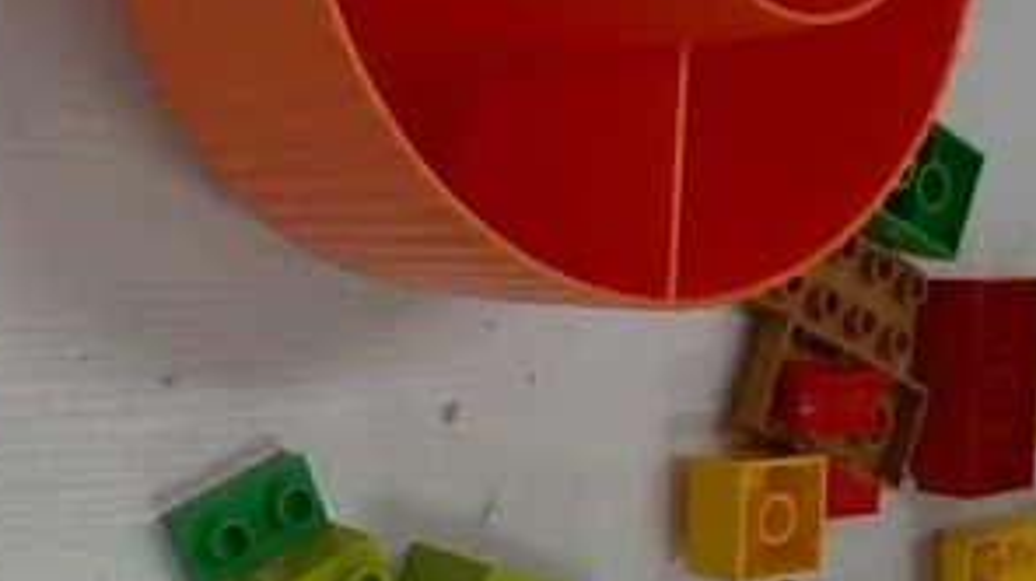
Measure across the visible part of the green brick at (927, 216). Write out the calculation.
True size ≈ 3.6 cm
Endpoints: (903, 254), (972, 148)
Size in pixels = √((972 − 903)² + (254 − 148)²) = 126 px
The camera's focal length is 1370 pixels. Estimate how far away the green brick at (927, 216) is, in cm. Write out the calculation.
Depth = focal length × true size / size in pixels = 1370 × 3.6 / 126 = 39.1 cm
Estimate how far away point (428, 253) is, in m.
0.227
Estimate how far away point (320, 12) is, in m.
0.191
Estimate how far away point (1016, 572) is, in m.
0.418
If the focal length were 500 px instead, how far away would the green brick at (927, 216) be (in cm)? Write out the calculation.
Depth = focal length × true size / size in pixels = 500 × 3.6 / 126 = 14.3 cm
